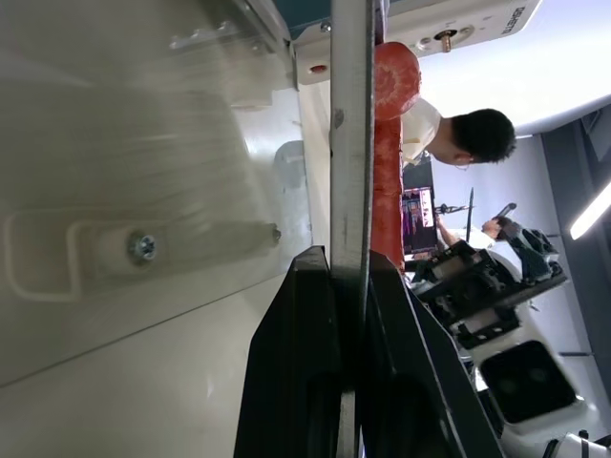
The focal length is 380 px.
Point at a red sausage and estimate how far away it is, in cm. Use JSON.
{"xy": [406, 75], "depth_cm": 13.3}
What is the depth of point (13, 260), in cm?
8.0
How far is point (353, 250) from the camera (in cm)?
6.7
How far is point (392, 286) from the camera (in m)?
0.070
